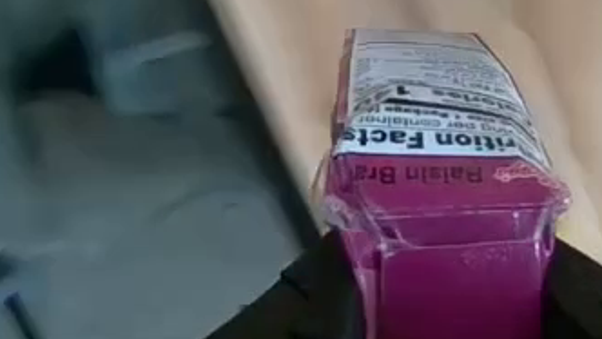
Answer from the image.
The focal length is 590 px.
Would you say pixel (75, 17) or pixel (233, 334) is farther from the camera? -> pixel (75, 17)
Of the two, pixel (387, 283) and pixel (216, 2), which is closest to the camera? -> pixel (387, 283)
Taking 13 centimetres as the threshold, is pixel (483, 231) beyond it from the camera? Write 1 for yes and 0 for no. -> 0
What depth would a depth sensor at the camera report for pixel (247, 319)? (Unit: cm) Number only. -> 6.7
